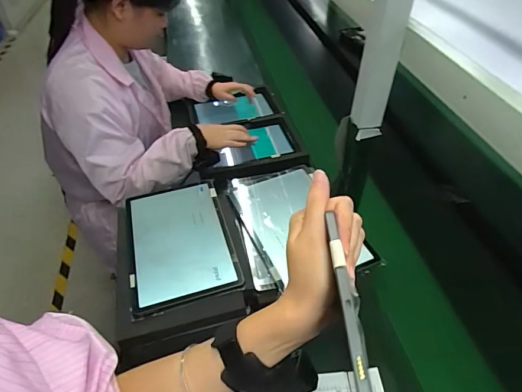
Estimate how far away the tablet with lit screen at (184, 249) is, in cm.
63.5
